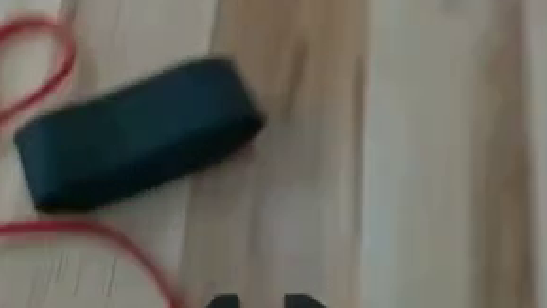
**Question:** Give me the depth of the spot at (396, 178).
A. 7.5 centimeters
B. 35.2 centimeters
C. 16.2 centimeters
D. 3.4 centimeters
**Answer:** C. 16.2 centimeters

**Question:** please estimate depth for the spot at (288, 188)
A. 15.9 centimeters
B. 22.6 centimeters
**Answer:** A. 15.9 centimeters

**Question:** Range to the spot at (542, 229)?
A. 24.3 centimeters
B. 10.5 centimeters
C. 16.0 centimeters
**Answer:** C. 16.0 centimeters

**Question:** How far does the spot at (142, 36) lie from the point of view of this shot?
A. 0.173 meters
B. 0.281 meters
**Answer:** A. 0.173 meters

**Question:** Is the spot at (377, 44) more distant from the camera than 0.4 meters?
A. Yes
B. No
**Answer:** B. No

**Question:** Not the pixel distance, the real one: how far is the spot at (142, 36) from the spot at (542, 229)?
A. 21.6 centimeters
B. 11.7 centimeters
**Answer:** B. 11.7 centimeters

